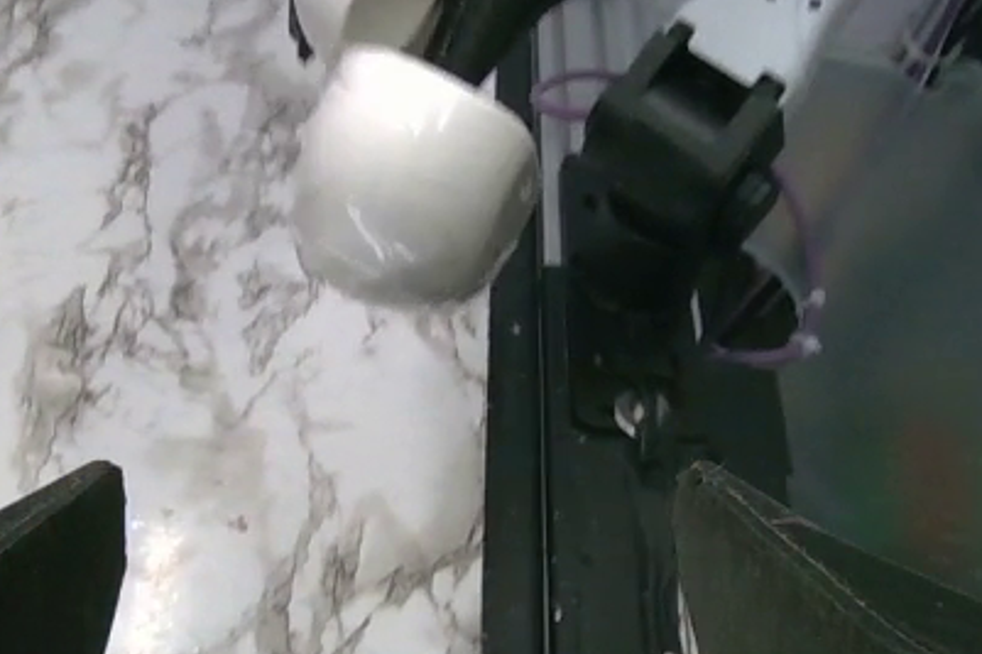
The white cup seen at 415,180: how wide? around 1.1 inches
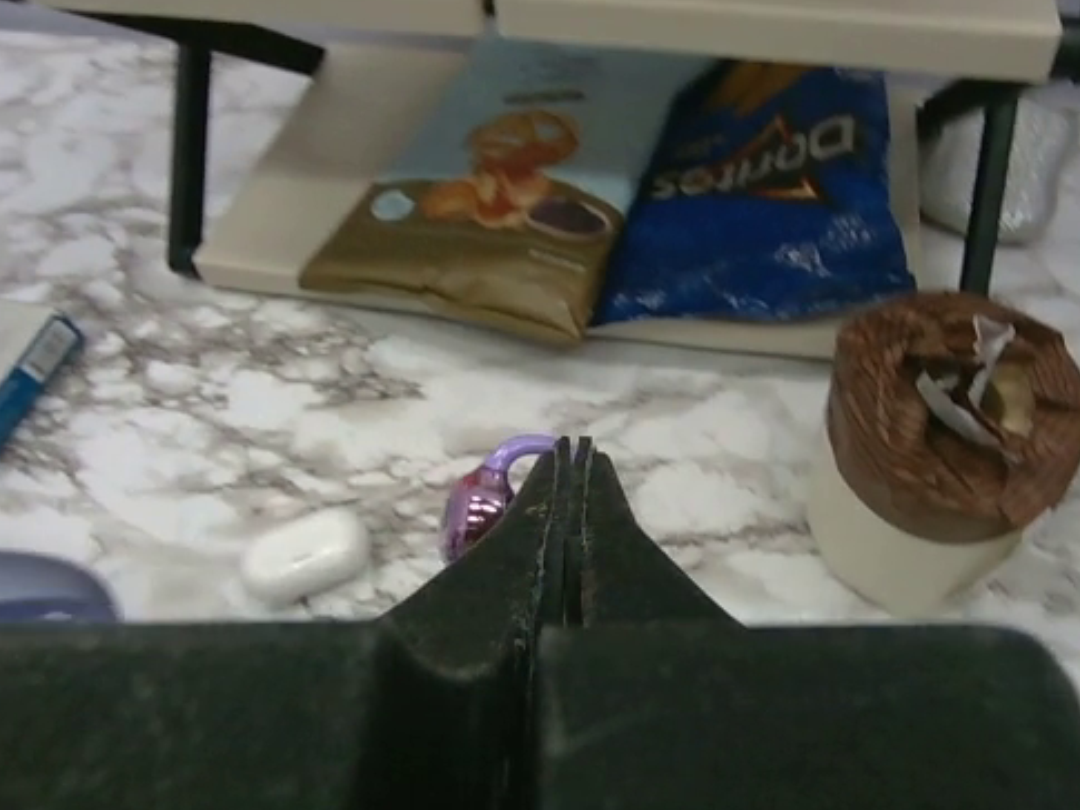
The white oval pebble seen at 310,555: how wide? around 1.5 inches
